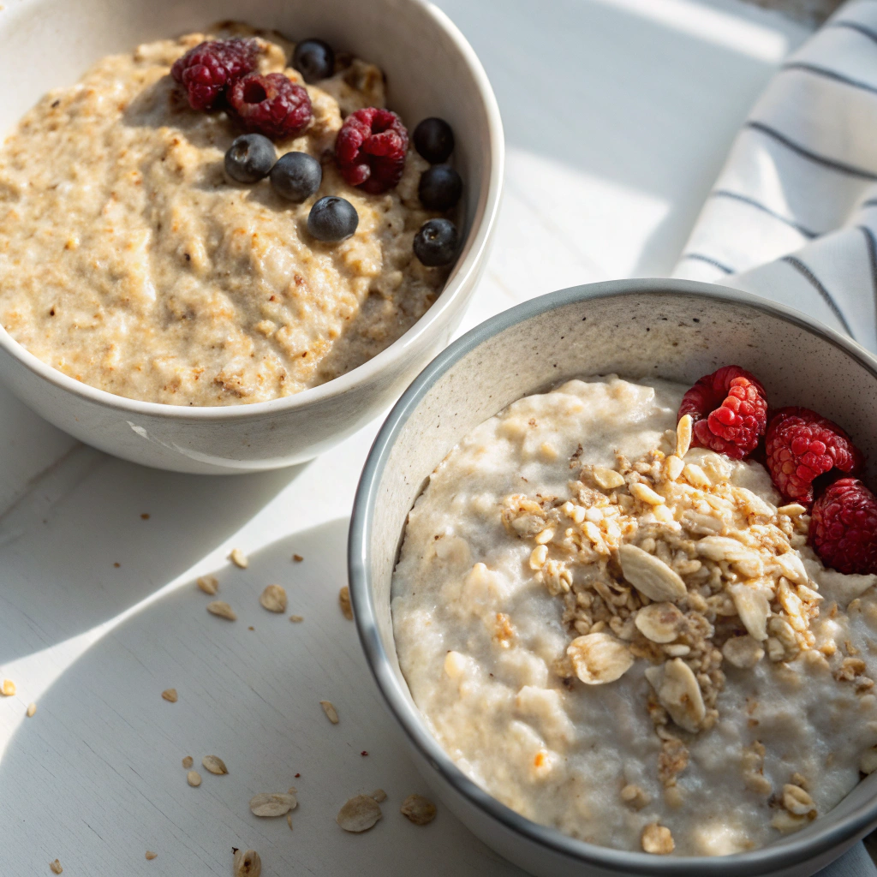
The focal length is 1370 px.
Quick check: how far is the raspberry located at (x=807, y=451) from the blueberry located at (x=296, y=176)? A rough figure will do. Don't use digits.
Answer: thirteen centimetres
open gripper how much for the raspberry located at (x=807, y=451)? A rough figure will do. Don't use digits.
Answer: two centimetres
